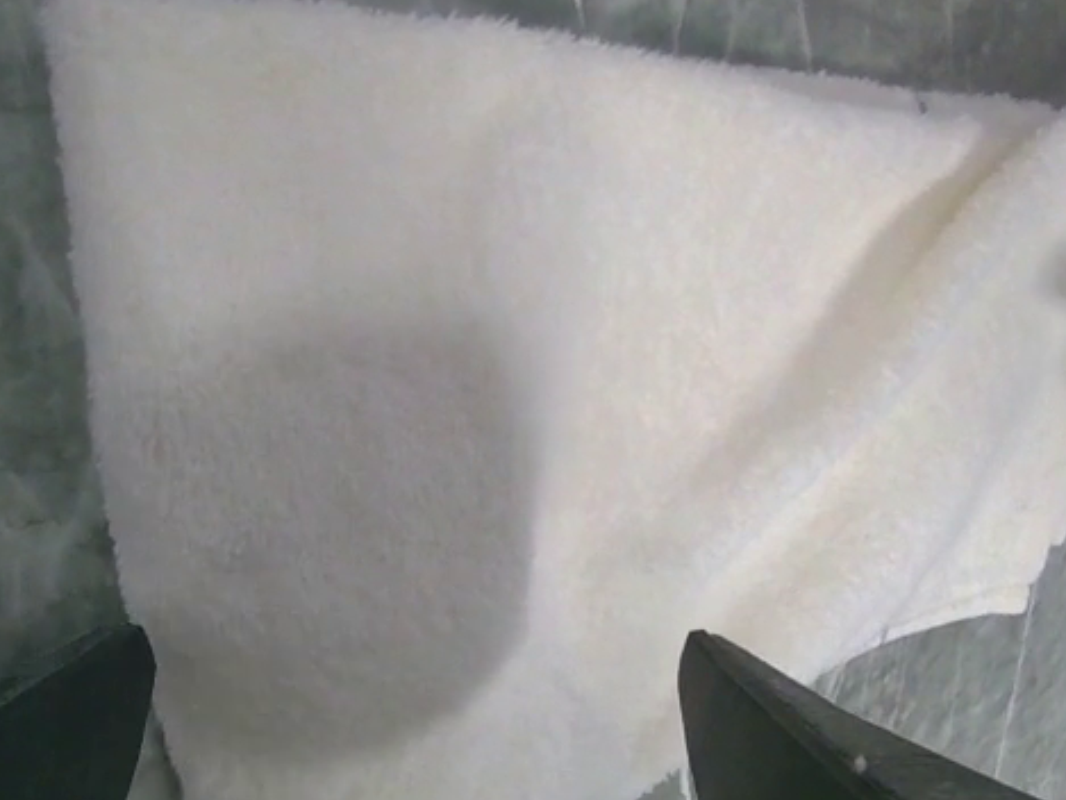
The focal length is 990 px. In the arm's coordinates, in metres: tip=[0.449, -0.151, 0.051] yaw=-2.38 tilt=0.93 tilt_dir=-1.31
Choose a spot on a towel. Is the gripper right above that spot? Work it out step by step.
Towel: at (612, 344)
Going straight down, the gripper lands at: (323, 619)
Error right in the image: about 0.062 m
Error up in the image: about 0.051 m
Image right, in the arm's axes = (cos(yaw), sin(yaw)) = (cos(-2.38), sin(-2.38)) = (-0.724, -0.690)
Image up, in the arm's axes = (-sin(yaw), cos(yaw)) = (0.690, -0.724)
Move = error right * image right + error up * image up = 0.062 * (-0.724, -0.690) + 0.051 * (0.690, -0.724) = (-0.010, -0.080) m
Target = tip + move = (0.449, -0.151) + (-0.010, -0.080) = (0.439, -0.231) m
Distance to move = sqrt((-0.010)^2 + (-0.080)^2) = 0.081 m
Lined up (within 0.02 m)? 0.081 >= 0.02, so no
